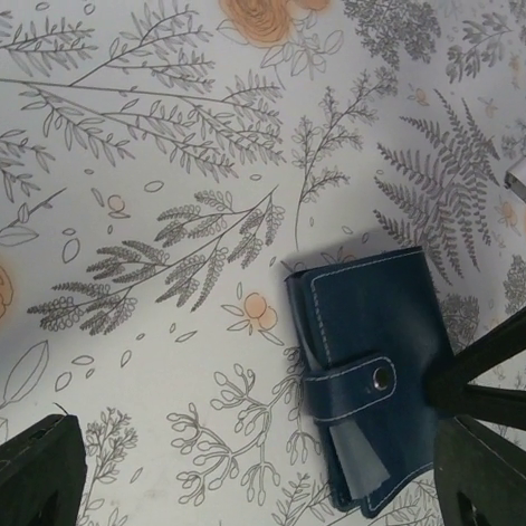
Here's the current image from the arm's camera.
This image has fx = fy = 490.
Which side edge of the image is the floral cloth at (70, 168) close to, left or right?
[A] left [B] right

A

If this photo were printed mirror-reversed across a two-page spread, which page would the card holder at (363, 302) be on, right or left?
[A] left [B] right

A

